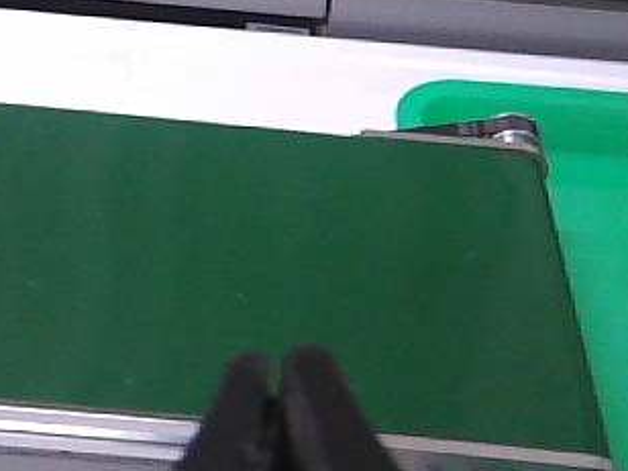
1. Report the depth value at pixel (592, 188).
524 millimetres, roughly.
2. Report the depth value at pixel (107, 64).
564 millimetres, roughly.
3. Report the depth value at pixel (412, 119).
505 millimetres, roughly.
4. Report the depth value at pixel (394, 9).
600 millimetres, roughly.
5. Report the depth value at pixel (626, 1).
598 millimetres, roughly.
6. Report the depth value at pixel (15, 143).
398 millimetres, roughly.
